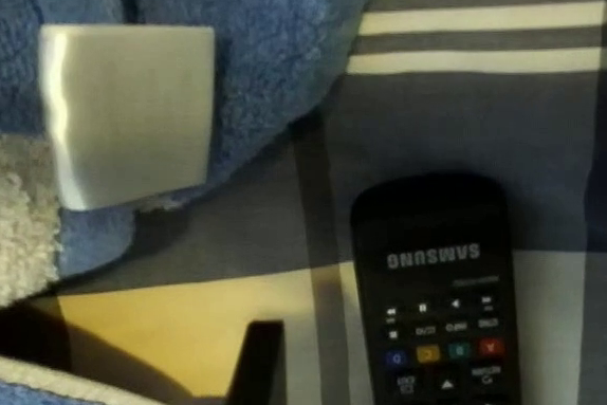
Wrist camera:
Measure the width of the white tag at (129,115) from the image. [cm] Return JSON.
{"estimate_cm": 3.4}
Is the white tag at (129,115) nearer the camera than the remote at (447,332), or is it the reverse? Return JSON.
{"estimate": "white tag"}
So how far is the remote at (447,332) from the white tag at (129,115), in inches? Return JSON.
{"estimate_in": 4.1}
